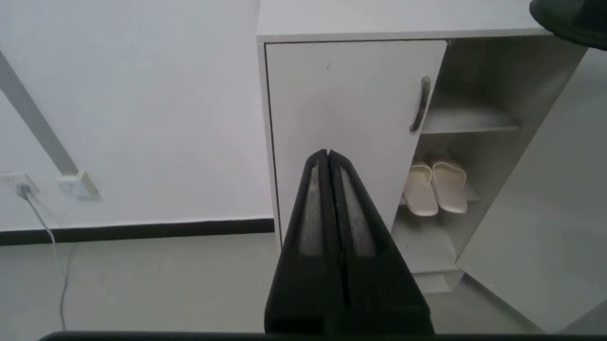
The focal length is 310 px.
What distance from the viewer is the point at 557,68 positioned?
45.3 centimetres

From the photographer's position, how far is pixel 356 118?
1.373ft

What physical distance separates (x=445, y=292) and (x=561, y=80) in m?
0.593

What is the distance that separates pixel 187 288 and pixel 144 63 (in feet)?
1.869

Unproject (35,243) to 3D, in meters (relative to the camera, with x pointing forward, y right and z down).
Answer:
(0.933, -0.799, 0.209)

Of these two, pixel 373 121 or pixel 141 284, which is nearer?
pixel 373 121

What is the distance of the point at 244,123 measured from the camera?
700mm

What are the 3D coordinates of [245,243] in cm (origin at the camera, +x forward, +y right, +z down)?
(92.9, -16.9, 20.6)

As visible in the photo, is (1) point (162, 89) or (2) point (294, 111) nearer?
(2) point (294, 111)

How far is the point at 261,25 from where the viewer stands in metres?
0.348

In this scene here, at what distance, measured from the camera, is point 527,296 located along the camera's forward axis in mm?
618

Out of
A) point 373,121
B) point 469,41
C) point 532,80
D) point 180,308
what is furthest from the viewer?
point 180,308

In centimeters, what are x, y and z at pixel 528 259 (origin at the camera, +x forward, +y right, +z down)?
(58.2, 42.6, 15.9)

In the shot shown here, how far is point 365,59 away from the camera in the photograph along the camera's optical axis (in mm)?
364

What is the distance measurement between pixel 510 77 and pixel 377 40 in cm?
34.8

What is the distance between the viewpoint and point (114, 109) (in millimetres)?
658

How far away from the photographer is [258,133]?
2.352 ft

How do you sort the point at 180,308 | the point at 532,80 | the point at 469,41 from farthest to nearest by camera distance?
the point at 180,308 > the point at 469,41 > the point at 532,80

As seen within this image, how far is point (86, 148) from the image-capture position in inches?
28.37

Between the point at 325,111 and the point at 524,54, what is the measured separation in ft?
1.237

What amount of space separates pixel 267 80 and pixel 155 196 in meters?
0.613

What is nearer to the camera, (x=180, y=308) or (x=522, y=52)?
(x=522, y=52)

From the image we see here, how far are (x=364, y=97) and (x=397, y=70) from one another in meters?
0.050
